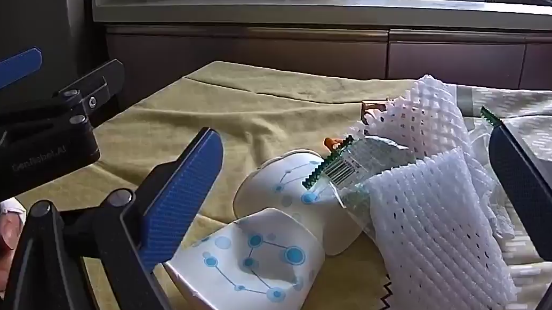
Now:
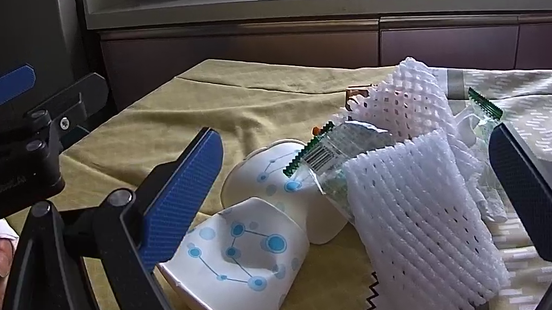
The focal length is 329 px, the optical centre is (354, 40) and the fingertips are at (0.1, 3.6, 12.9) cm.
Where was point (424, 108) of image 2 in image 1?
[440, 126]
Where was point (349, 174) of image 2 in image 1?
[374, 191]
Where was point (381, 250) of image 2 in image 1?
[399, 264]
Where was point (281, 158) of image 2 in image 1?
[297, 169]
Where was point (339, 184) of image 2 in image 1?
[359, 199]
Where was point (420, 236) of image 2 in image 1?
[437, 251]
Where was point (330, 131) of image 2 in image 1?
[350, 146]
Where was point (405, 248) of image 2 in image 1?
[423, 262]
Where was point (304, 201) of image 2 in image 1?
[322, 213]
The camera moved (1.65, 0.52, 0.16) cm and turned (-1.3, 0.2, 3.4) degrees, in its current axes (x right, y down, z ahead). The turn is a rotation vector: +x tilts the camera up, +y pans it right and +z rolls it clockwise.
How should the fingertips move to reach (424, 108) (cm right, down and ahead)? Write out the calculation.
Match in image 1: (440, 126)
Lens distortion: too large to triangulate
Depth ≈ 23.8 cm
Right of the camera ≈ 5.2 cm
Down from the camera ≈ 5.2 cm
From the fingertips = (right, down, depth) - fingertips = (5.2, 5.2, 23.8) - (0.1, 3.6, 12.9) = (5.1, 1.6, 10.9) cm
If I closed now, would that point be between the fingertips? no
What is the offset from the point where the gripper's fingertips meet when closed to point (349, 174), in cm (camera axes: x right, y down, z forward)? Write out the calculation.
Match in image 1: (374, 191)
Lens distortion: too large to triangulate
Depth ≈ 16.1 cm
Right of the camera ≈ -0.3 cm
Down from the camera ≈ 7.0 cm
From the fingertips = (right, down, depth) - fingertips = (-0.3, 7.0, 16.1) - (0.1, 3.6, 12.9) = (-0.4, 3.4, 3.2) cm
If I closed now, would that point be between the fingertips? no
